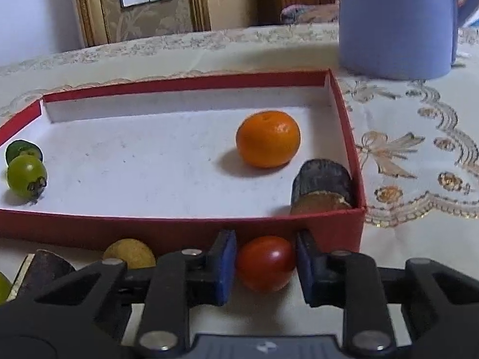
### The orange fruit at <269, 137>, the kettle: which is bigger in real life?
The kettle.

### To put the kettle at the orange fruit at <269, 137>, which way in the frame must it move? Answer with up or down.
Down.

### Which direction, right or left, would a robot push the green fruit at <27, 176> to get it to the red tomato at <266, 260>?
Right.

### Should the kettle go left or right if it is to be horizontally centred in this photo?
Left.

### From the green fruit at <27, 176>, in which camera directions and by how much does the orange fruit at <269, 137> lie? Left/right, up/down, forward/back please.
Right by 18.1 centimeters / up by 2.9 centimeters / forward by 0.6 centimeters.

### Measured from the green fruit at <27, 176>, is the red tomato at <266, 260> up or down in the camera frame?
Down.

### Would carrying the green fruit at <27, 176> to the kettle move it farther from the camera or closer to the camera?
Farther.

